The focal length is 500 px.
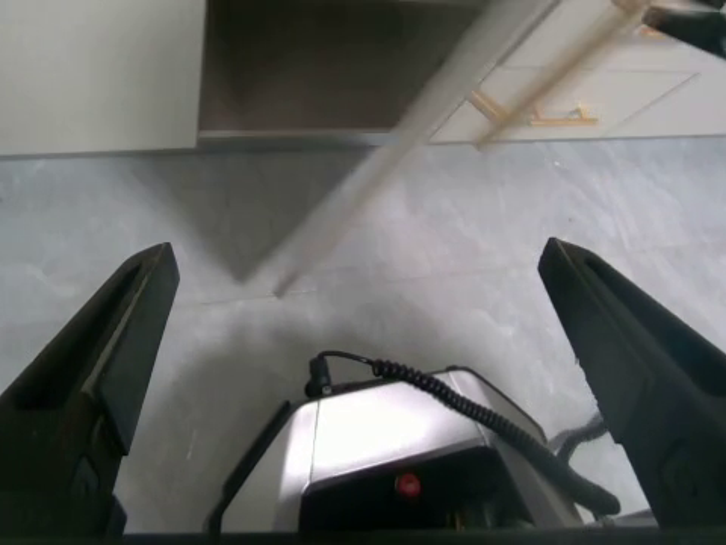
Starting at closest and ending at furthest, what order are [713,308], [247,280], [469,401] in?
[469,401] → [247,280] → [713,308]

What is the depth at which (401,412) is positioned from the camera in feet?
1.928

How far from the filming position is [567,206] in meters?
1.101

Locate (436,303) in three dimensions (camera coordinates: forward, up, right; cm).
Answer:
(92.5, -5.7, 13.1)

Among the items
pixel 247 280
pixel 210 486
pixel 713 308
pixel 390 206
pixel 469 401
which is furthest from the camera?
pixel 713 308

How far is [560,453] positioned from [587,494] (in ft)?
1.068

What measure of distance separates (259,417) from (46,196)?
0.477m

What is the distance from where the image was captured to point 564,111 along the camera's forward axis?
87.1 centimetres

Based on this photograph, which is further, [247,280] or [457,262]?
[457,262]

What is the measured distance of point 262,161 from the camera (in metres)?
0.870

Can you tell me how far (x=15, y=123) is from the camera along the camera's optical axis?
0.560 meters

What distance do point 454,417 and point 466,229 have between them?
0.473 meters

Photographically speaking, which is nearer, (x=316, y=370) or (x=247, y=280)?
(x=316, y=370)

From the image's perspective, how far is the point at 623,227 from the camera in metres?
1.147

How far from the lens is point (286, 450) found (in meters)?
0.536

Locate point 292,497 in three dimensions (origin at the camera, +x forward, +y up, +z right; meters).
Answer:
(0.525, -0.243, -0.078)

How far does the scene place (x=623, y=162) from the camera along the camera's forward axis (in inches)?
47.19

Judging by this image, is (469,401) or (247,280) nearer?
(469,401)

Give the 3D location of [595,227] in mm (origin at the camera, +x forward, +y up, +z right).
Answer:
(1115, 97, 501)

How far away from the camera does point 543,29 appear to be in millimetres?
632

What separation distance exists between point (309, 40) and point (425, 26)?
0.631ft

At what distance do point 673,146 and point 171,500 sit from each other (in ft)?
4.465

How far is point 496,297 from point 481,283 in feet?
0.133
